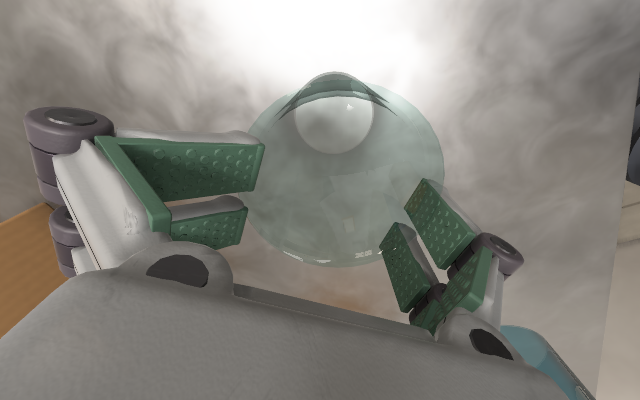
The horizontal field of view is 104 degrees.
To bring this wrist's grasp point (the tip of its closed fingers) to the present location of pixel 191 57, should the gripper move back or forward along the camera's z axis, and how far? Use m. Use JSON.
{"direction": "forward", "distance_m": 0.101}

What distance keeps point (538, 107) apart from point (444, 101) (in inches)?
3.56

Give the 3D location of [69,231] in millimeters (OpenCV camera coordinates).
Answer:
(-70, 9, 69)

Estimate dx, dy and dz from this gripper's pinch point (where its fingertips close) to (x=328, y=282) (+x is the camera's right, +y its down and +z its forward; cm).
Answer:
(1.6, 12.6, 24.0)

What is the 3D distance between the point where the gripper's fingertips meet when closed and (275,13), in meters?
0.18

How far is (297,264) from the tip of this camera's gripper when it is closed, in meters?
0.24

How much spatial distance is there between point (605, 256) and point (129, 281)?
19.64 inches

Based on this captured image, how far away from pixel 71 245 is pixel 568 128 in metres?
0.38

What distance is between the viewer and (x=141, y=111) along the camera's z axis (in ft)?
0.84

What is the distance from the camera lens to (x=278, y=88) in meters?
0.24

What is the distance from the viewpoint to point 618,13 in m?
0.20

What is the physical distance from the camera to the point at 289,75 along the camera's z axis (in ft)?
0.77

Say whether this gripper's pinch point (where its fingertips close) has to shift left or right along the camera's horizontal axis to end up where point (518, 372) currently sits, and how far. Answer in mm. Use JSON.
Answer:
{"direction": "right", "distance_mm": 36}

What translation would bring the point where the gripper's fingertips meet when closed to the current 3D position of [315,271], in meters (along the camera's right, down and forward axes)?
(-0.003, 0.107, 0.229)

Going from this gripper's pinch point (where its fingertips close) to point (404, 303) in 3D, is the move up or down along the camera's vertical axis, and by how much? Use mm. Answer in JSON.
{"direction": "down", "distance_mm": 52}

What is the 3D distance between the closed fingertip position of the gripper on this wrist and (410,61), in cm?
17.6

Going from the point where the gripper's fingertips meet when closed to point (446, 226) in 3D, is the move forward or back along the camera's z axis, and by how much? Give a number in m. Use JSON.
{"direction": "back", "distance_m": 0.027}

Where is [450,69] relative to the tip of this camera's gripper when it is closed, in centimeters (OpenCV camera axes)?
(12.2, -11.5, 9.8)

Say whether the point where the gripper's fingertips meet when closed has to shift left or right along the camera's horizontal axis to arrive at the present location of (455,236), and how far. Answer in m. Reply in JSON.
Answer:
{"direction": "right", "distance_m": 0.055}

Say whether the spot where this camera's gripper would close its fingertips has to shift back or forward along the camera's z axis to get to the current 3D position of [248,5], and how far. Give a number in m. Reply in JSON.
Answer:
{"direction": "forward", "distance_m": 0.080}
